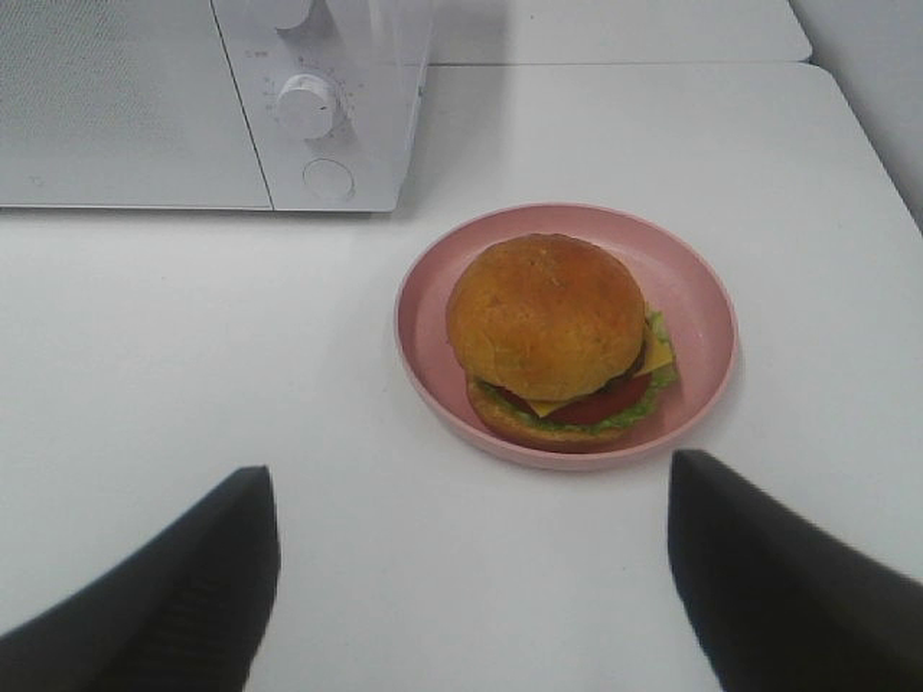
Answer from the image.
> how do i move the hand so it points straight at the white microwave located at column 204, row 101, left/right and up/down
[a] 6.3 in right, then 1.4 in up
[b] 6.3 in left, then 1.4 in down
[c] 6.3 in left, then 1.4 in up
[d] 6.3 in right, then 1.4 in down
c
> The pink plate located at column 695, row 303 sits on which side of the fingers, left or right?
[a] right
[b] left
a
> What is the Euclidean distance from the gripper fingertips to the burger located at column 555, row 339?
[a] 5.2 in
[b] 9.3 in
b
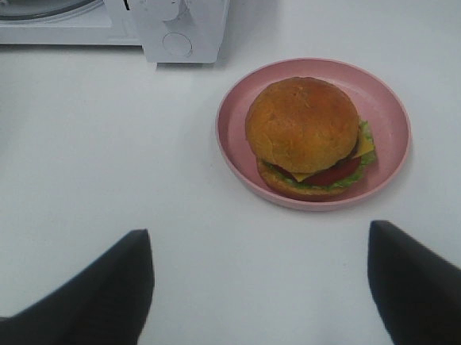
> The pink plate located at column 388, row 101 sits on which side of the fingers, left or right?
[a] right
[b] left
a
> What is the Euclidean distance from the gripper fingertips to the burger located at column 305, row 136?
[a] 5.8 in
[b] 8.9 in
b
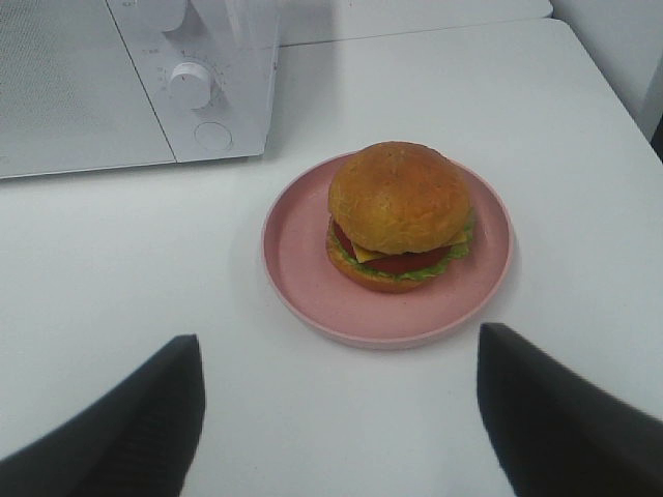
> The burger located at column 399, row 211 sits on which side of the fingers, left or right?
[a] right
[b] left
a
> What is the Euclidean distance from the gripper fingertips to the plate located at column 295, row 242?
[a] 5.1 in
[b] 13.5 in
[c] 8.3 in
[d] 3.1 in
b
